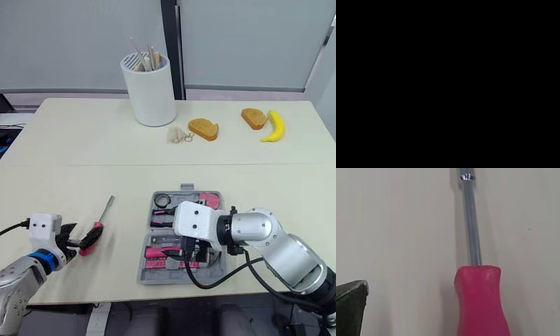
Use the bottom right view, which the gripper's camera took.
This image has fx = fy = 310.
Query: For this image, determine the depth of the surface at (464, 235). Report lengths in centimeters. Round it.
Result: Approx. 15cm
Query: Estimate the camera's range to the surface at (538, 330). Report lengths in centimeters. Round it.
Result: Approx. 13cm
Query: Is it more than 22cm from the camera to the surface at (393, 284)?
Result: No
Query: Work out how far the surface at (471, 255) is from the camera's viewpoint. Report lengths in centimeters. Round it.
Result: Approx. 14cm
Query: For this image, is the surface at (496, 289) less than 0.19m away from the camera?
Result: Yes
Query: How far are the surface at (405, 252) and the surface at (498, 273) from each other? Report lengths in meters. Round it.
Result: Approx. 0.05m
